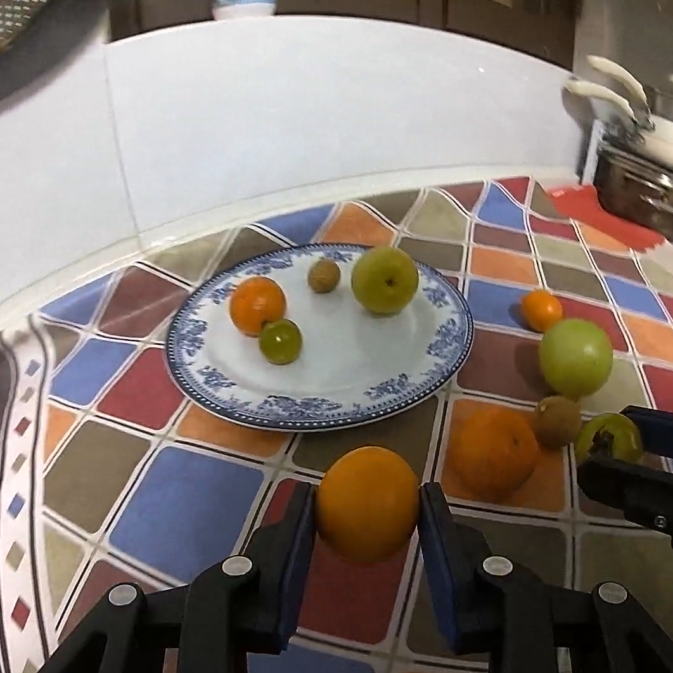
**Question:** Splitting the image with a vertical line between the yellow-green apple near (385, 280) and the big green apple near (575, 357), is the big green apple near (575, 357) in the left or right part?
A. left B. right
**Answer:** B.

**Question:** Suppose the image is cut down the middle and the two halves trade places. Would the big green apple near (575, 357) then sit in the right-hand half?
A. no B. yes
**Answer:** A.

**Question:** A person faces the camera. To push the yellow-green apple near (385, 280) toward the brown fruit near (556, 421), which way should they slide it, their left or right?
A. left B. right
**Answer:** A.

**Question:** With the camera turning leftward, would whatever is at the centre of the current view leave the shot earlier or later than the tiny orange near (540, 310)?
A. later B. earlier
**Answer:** A.

